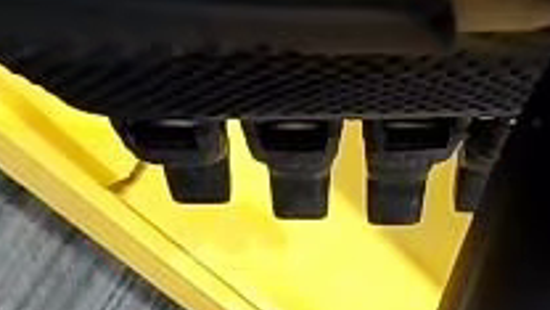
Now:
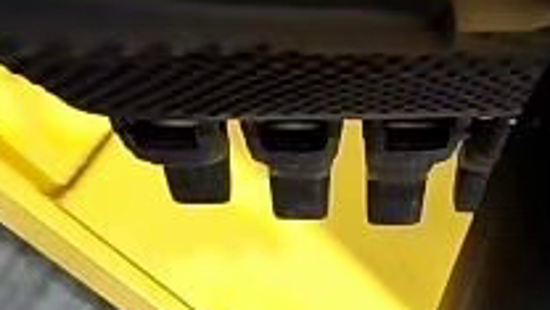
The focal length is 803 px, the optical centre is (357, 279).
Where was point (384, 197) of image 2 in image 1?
on the gripper
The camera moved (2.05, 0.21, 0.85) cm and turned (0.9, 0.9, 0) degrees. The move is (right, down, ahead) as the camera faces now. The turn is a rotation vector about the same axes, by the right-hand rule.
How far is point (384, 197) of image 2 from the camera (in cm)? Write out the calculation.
Match in image 1: it moves with the camera, so can't triangulate
Depth ~ 18.5 cm
